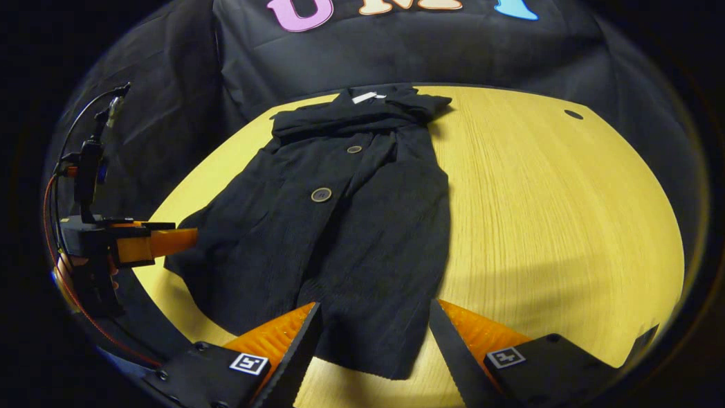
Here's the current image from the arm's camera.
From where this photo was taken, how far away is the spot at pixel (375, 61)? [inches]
26.9 in
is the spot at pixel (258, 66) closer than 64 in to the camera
yes
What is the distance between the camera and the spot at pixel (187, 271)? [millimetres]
179 mm
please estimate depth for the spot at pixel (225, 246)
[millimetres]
200 mm
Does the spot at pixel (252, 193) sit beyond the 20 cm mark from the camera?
yes
